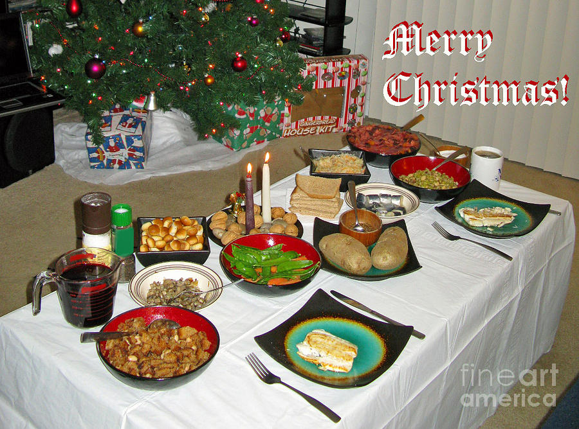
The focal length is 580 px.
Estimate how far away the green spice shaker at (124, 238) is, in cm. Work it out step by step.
Opposite edges: (121, 203), (124, 283)
Real size ≈ 17.8 cm
Size in pixels = √((124 − 121)² + (283 − 203)²) = 80 px
Depth = focal length × real size ÷ size in pixels = 580 × 17.8 ÷ 80 = 129.1 cm
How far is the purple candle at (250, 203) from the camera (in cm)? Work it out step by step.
Opposite edges: (248, 163), (250, 232)
Real size ≈ 17.8 cm
Size in pixels = √((250 − 248)² + (232 − 163)²) = 69 px
Depth = focal length × real size ÷ size in pixels = 580 × 17.8 ÷ 69 = 149.6 cm
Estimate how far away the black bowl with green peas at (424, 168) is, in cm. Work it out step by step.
Opposite edges: (389, 172), (470, 179)
Real size ≈ 26.3 cm
Size in pixels = √((470 − 389)² + (179 − 172)²) = 81 px
Depth = focal length × real size ÷ size in pixels = 580 × 26.3 ÷ 81 = 188.3 cm
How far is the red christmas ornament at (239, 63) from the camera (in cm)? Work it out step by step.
Opposite edges: (238, 54), (238, 72)
Real size ≈ 7.8 cm
Size in pixels = 72 − 54 = 18 px
Depth = focal length × real size ÷ size in pixels = 580 × 7.8 ÷ 18 = 251.3 cm
